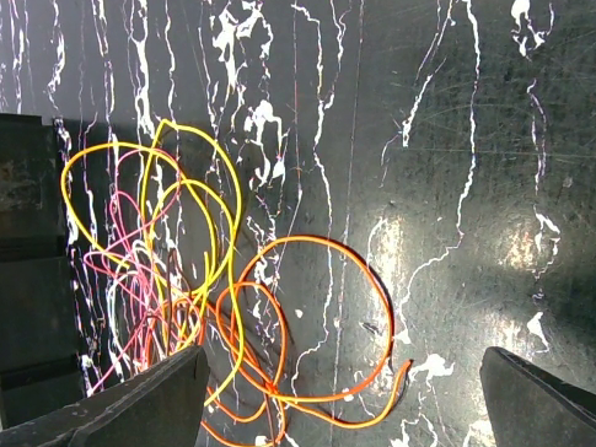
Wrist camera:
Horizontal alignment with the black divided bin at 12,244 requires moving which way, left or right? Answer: left
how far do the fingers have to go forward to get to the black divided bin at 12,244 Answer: 22.4 centimeters
